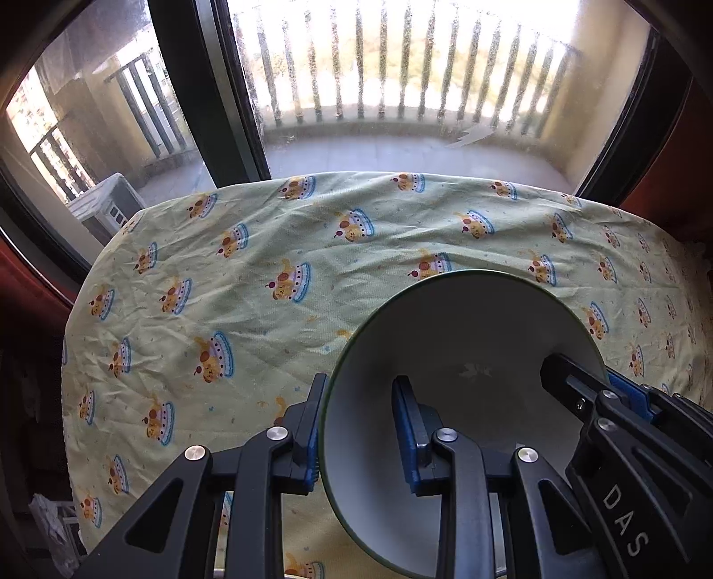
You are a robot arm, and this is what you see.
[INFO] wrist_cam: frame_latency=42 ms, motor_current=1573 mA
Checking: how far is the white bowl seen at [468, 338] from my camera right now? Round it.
Around 12 cm.
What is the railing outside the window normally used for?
Stopping people from falling off the balcony
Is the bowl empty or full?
Empty
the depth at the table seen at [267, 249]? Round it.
Somewhere near 22 cm.
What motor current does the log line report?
1573 mA
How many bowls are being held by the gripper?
One
